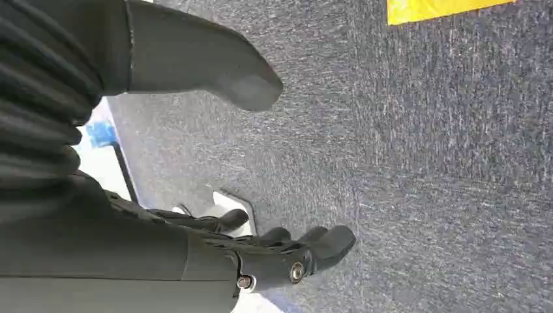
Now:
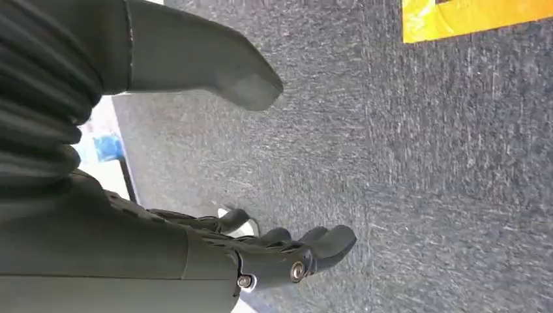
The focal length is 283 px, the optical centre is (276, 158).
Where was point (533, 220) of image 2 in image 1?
[507, 196]
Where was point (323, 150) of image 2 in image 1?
[313, 133]
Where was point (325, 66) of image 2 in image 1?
[312, 49]
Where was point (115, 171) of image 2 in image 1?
[110, 157]
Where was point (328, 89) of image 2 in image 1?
[316, 71]
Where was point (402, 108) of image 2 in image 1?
[387, 90]
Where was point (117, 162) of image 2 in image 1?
[111, 148]
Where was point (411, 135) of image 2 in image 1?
[396, 116]
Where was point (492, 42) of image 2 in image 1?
[473, 24]
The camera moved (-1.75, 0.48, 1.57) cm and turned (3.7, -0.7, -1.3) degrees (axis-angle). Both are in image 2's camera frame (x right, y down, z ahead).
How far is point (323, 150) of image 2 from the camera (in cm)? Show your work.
Match in image 1: (313, 133)
Lens distortion: small
With the camera's turn undone = (313, 133) rotated by (-3.7, 0.7, 1.3) degrees = (317, 152)
Shift in x = 317 - 323 = -6 px, too small to triangulate
Depth by eye ~ 80.9 cm
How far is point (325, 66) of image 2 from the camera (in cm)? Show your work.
Match in image 1: (312, 49)
Lens distortion: small
With the camera's turn undone = (312, 49) rotated by (-3.7, 0.7, 1.3) degrees = (317, 70)
Shift in x = 317 - 325 = -8 px, too small to triangulate
Depth by eye ~ 73.3 cm
